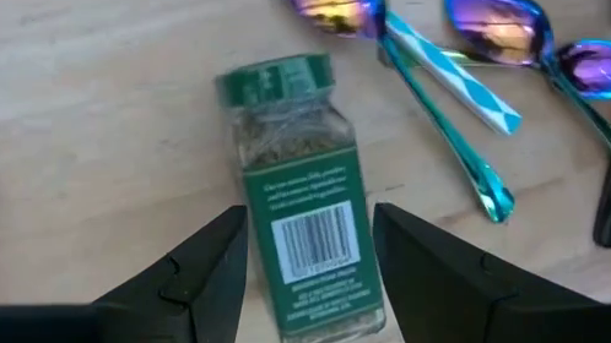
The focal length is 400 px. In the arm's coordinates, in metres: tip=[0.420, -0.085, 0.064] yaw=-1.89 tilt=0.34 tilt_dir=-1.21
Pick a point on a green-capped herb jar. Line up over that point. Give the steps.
Green-capped herb jar: pixel (303, 205)
Where the gripper would land: (280, 193)
Offset right in the picture ≈ 0.008 m
Offset up in the picture ≈ -0.004 m
Picture right, in the arm's axes = (cos(yaw), sin(yaw)) = (cos(-1.89), sin(-1.89)) = (-0.314, -0.949)
Picture up, in the arm's axes = (-sin(yaw), cos(yaw)) = (0.949, -0.314)
Move = offset right × picture right + offset up × picture up = 0.008 × (-0.314, -0.949) + (-0.004) × (0.949, -0.314) = (-0.006, -0.006) m
Goal = tip + move = (0.420, -0.085) + (-0.006, -0.006) = (0.414, -0.091) m
Distance to move = √((-0.006)² + (-0.006)²) = 0.008 m
Lined up before the move (within 0.02 m)? 0.008 < 0.02, so yes
